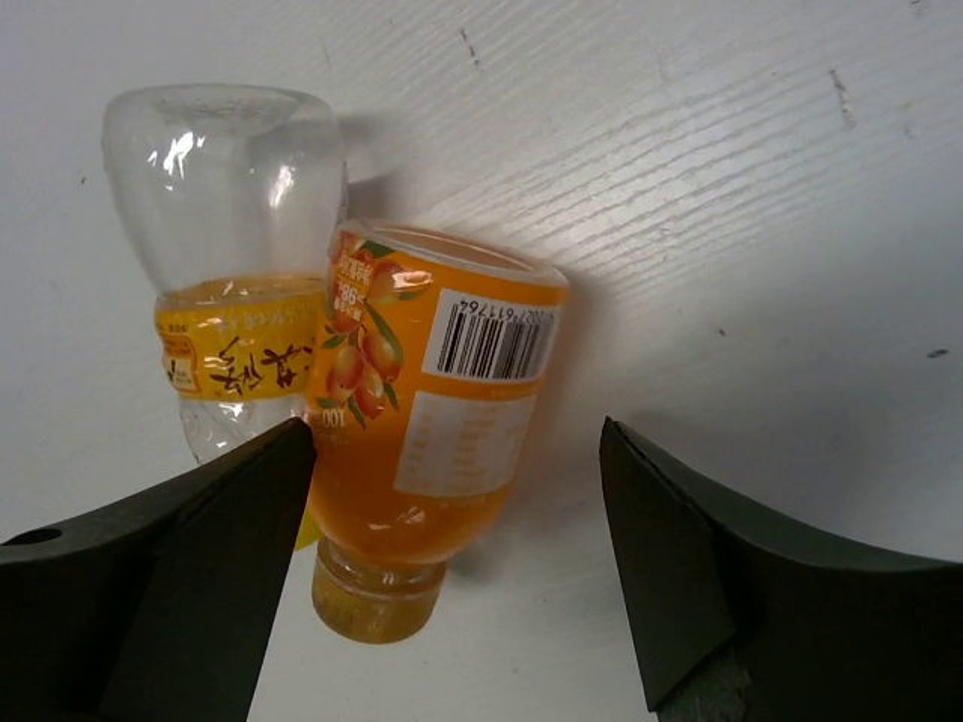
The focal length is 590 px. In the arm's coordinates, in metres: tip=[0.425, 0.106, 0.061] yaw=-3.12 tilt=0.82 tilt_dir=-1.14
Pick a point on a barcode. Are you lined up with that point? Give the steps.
Barcode: at (491, 342)
Going straight down, the gripper lands at: (457, 435)
Error right in the image ≈ 0.013 m
Error up in the image ≈ 0.026 m
Image right, in the arm's axes = (cos(yaw), sin(yaw)) = (cos(-3.12), sin(-3.12)) = (-1.000, -0.022)
Image up, in the arm's axes = (-sin(yaw), cos(yaw)) = (0.022, -1.000)
Move = error right * image right + error up * image up = 0.013 * (-1.000, -0.022) + 0.026 * (0.022, -1.000) = (-0.012, -0.026) m
Target = tip + move = (0.425, 0.106) + (-0.012, -0.026) = (0.413, 0.080) m
Distance to move = sqrt((-0.012)^2 + (-0.026)^2) = 0.029 m
Lined up (within 0.02 m)? 0.029 >= 0.02, so no
